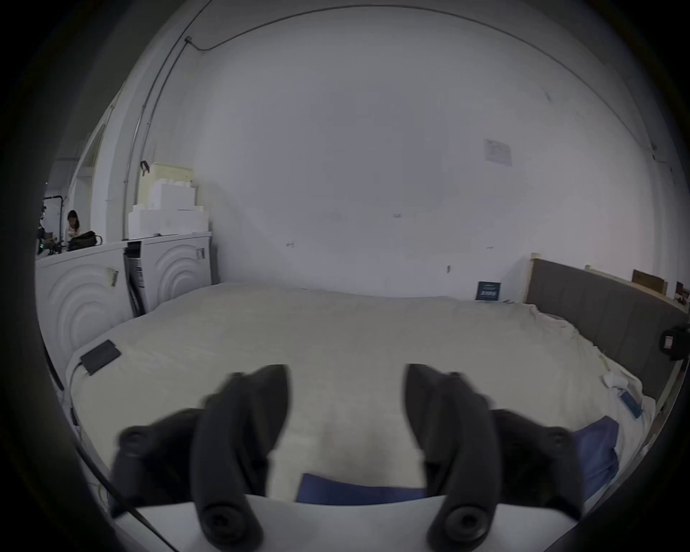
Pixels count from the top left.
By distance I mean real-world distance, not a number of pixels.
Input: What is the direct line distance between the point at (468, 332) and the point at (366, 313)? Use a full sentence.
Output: Between the point at (468, 332) and the point at (366, 313), the distance is 0.43 m.
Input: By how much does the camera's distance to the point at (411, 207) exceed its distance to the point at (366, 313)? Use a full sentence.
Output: The offset in depth of the point at (411, 207) relative to the point at (366, 313) is 0.22 m.
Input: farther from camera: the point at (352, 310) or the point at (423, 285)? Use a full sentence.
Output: Of the two, the point at (352, 310) and the point at (423, 285), the farther is the point at (423, 285).
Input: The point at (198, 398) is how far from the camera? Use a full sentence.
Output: The camera sees the point at (198, 398) at a depth of 0.32 m.
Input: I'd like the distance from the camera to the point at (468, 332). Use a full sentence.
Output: The depth of the point at (468, 332) is 0.67 m.
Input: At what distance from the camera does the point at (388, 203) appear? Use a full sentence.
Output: The distance between the lens and the point at (388, 203) is 1.09 m.
